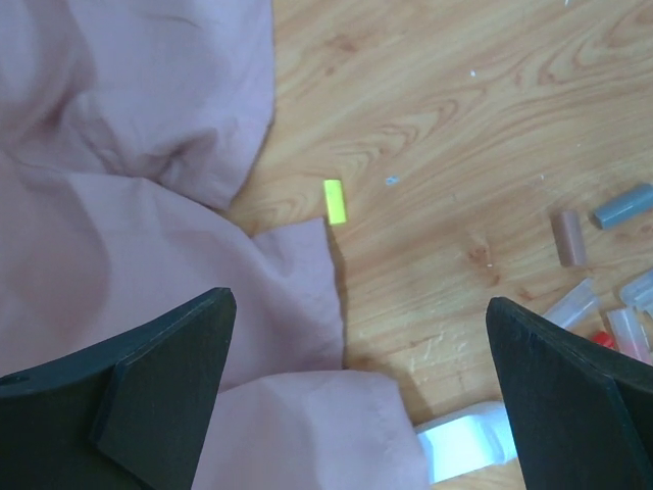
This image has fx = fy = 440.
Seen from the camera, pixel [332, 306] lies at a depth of 29.5 cm.
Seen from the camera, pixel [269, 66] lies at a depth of 34.4 cm.
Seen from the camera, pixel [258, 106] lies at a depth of 34.0 cm.
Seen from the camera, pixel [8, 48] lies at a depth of 29.7 cm.
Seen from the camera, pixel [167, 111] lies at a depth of 33.7 cm.
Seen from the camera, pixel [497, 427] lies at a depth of 22.6 cm.
